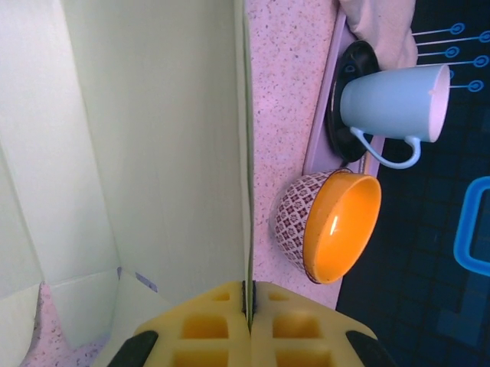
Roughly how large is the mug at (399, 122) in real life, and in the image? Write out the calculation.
Actual size: about 11.0 cm
Opposite edges: (392, 70), (405, 167)
Size in the image = sqrt((405 - 392)^2 + (167 - 70)^2) = 98 px
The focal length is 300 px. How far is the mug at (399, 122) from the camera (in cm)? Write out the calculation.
Depth = focal length * actual size / size in the image = 300 * 11.0 / 98 = 33.7 cm
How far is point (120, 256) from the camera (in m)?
0.197
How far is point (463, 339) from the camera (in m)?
0.399
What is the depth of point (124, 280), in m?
0.199
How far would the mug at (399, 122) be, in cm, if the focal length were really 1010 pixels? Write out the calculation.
Depth = focal length * actual size / size in the image = 1010 * 11.0 / 98 = 113.4 cm
